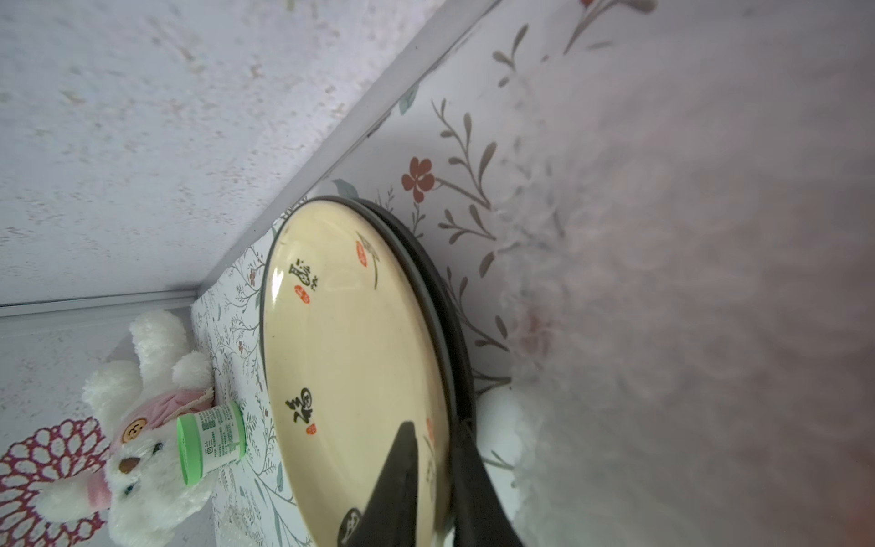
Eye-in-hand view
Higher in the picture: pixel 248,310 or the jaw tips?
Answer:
Pixel 248,310
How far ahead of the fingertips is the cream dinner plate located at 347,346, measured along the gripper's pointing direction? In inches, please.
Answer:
2.3 inches
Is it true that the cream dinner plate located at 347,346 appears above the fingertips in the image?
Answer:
Yes
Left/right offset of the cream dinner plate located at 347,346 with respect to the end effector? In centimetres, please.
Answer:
Left: 4.4 centimetres
